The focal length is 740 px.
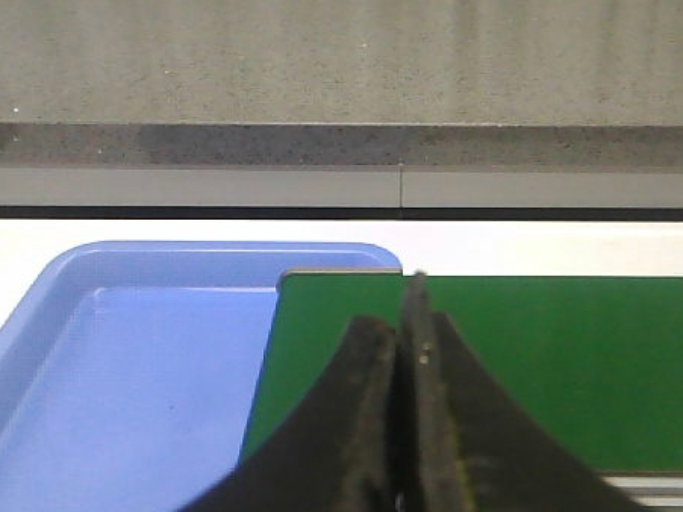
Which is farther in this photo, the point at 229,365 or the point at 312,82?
the point at 312,82

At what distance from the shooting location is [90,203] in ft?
2.142

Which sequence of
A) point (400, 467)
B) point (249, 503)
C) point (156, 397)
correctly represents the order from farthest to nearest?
point (156, 397) → point (400, 467) → point (249, 503)

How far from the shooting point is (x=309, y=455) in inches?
2.95

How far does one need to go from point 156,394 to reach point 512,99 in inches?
14.51

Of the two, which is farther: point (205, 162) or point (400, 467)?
point (205, 162)

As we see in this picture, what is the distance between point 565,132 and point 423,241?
14.6 centimetres

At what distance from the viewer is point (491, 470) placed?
0.230ft

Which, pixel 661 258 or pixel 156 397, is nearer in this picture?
pixel 156 397

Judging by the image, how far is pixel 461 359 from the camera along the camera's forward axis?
0.314 feet

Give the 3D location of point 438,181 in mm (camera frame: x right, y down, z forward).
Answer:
(81, -63, 621)

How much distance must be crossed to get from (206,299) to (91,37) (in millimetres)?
360

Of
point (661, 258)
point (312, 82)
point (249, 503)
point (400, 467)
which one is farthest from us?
point (312, 82)

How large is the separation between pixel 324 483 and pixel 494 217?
58.9cm

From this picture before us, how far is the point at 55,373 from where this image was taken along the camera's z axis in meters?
0.508

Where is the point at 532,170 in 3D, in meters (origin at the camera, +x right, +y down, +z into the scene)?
(0.159, -0.071, 0.608)

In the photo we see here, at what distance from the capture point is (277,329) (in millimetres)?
433

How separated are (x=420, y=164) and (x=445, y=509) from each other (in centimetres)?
55.8

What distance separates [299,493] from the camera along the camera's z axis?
6.7cm

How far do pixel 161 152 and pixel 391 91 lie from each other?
20.0cm

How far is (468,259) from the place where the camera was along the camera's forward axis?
1.958 ft

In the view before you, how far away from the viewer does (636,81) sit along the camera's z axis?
2.135 ft

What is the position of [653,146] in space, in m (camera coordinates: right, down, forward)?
(0.252, -0.088, 0.586)
